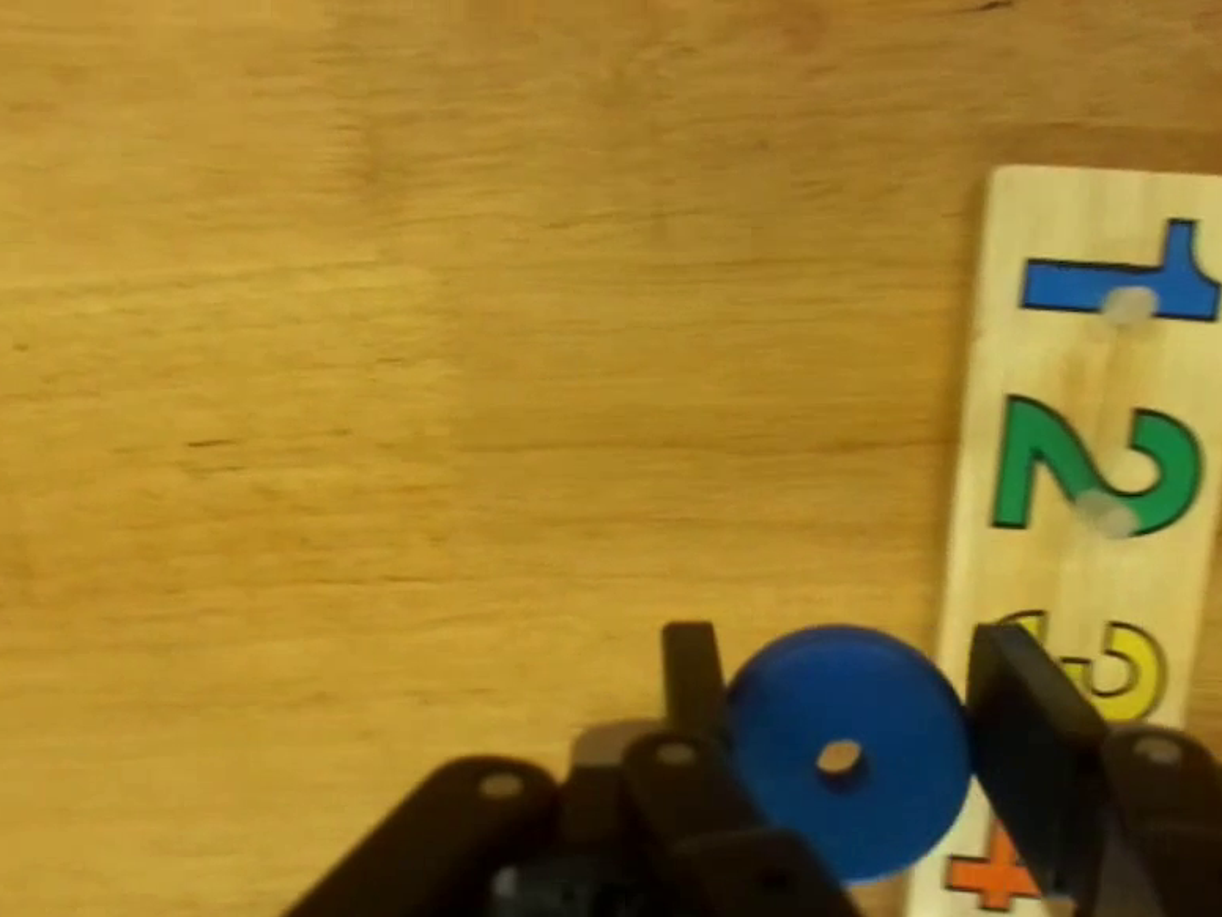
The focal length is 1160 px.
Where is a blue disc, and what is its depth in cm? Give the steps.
Position in the image: (835, 690)
Edge pixels: (751, 659), (950, 824)
Apparent size = √((950 − 751)² + (824 − 659)²) = 259 px
Actual size ≈ 3.7 cm
Depth = focal length × actual size / apparent size = 1160 × 3.7 / 259 = 16.6 cm
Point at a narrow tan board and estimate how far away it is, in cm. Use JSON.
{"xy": [1123, 246], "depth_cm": 23.6}
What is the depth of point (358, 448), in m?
0.267
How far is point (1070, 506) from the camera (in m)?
0.249
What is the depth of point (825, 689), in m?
0.166
